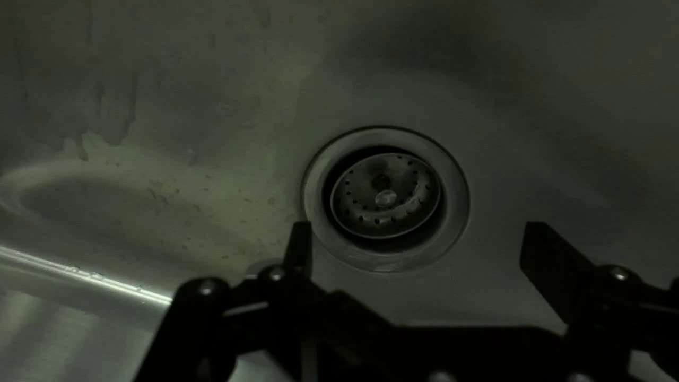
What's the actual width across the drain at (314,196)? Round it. roughly 12 centimetres
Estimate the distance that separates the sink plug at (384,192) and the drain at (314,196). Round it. roughly 5 centimetres
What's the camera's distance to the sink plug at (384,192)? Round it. roughly 28 centimetres
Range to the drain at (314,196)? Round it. roughly 28 centimetres
